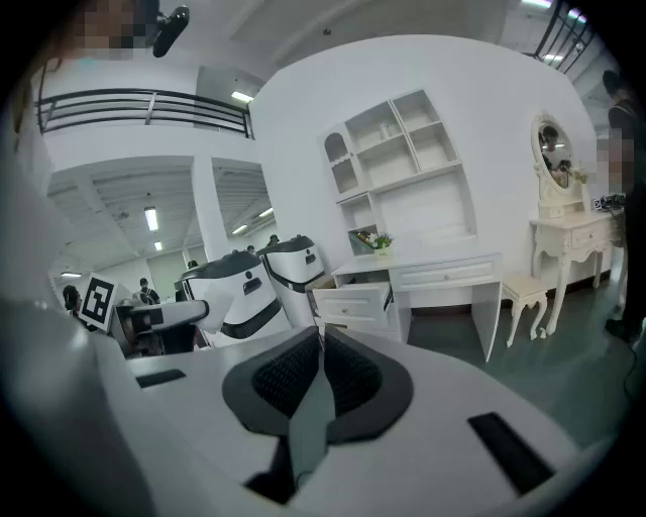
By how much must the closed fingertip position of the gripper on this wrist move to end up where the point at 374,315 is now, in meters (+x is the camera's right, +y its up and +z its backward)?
(0.241, -0.227, -0.568)

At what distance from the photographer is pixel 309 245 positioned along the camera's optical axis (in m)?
1.49

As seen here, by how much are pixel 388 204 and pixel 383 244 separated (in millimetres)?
515

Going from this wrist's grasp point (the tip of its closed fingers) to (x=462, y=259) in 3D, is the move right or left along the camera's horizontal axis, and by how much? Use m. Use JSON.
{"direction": "right", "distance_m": 0.669}

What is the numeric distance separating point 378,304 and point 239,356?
0.67 meters

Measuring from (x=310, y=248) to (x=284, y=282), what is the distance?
0.41 meters

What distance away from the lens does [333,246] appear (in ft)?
5.50

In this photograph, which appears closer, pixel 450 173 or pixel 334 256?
pixel 450 173

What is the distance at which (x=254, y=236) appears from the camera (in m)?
6.00

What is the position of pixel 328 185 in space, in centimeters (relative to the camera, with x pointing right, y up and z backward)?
(3.5, 73.9, -151.1)

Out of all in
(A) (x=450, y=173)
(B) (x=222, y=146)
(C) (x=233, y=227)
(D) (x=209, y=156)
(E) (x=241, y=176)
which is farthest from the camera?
(C) (x=233, y=227)

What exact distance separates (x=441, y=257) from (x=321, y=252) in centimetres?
128.6

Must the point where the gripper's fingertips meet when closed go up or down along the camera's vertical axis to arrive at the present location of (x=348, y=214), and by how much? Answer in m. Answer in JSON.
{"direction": "up", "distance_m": 0.433}

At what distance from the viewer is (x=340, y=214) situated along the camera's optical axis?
126.8 cm

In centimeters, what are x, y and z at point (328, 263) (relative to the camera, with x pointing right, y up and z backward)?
(3.9, -8.1, -176.5)

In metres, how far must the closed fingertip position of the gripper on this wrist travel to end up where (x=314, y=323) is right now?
1.25

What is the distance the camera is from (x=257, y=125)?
6.044 ft

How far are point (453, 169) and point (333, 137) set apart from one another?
38.05 inches

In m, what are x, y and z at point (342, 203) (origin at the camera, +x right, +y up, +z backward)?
(0.147, 0.444, -1.247)

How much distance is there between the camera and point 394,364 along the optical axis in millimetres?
60

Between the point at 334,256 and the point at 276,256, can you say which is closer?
the point at 276,256

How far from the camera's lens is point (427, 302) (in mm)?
1264

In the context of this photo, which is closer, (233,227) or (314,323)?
(314,323)

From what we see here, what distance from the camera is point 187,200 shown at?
2.46 metres

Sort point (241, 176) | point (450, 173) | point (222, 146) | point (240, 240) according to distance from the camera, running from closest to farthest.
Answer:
point (450, 173), point (222, 146), point (241, 176), point (240, 240)

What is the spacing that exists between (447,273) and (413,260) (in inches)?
7.75

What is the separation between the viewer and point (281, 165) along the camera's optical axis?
70.47 inches
